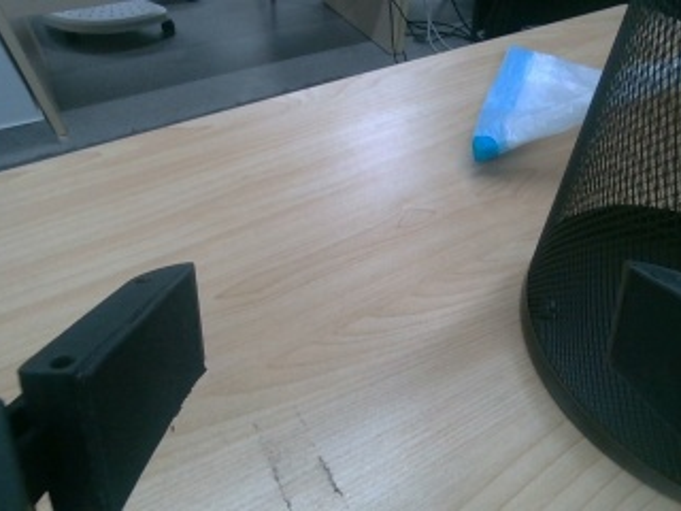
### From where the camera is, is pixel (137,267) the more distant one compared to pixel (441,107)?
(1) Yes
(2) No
2

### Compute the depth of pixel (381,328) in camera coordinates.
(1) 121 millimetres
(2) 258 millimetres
2

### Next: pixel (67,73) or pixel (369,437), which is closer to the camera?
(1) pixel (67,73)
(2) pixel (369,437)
2

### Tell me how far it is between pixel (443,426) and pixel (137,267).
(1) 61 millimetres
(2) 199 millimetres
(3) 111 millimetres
2

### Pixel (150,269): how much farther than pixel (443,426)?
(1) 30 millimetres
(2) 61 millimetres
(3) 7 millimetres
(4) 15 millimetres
2

